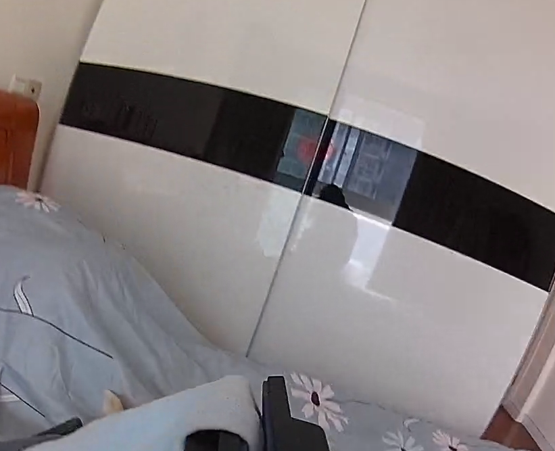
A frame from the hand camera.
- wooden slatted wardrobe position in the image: Not visible
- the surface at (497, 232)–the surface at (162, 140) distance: 4.3 ft
